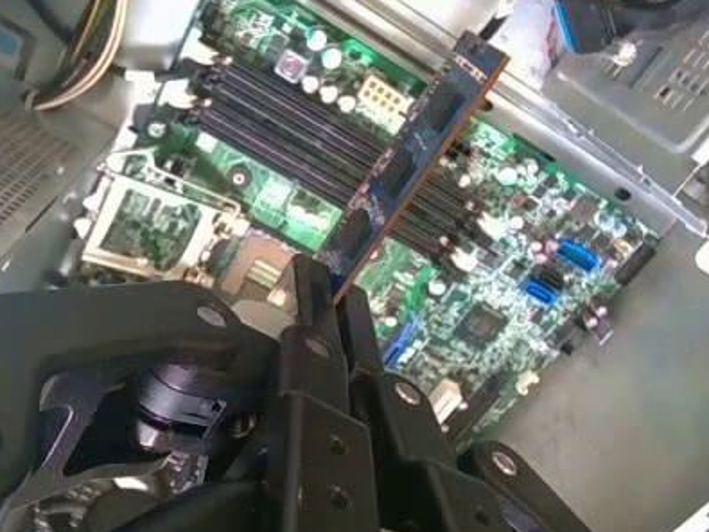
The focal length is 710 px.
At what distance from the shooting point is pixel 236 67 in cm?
31.0

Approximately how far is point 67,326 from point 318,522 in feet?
0.135

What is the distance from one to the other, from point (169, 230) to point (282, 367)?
254 millimetres

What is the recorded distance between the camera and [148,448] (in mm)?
103

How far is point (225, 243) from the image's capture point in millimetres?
350

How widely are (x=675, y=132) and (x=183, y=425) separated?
18.1 centimetres

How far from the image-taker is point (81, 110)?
0.328 meters

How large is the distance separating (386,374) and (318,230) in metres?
0.230

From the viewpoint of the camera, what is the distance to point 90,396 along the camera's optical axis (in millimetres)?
90

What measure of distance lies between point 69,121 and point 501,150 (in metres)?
0.197

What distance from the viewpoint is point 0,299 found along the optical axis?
8.6cm

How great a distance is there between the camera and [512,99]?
1.132 ft

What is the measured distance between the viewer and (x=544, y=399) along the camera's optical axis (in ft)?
1.266

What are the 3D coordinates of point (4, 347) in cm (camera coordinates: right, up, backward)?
(-4.1, -0.9, -7.9)

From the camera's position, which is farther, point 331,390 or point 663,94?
point 663,94

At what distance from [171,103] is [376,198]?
0.587 feet

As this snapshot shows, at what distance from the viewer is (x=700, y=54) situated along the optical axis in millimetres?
232

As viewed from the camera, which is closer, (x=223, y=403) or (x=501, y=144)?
(x=223, y=403)

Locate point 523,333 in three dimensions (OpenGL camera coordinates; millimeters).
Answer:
(89, -36, -382)

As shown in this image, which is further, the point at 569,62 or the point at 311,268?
the point at 569,62

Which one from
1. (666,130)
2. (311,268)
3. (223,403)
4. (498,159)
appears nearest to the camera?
(223,403)

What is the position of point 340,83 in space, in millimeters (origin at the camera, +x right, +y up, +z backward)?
(-7, 80, -320)

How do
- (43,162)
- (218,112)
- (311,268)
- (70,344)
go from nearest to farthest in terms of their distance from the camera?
(70,344) → (311,268) → (43,162) → (218,112)
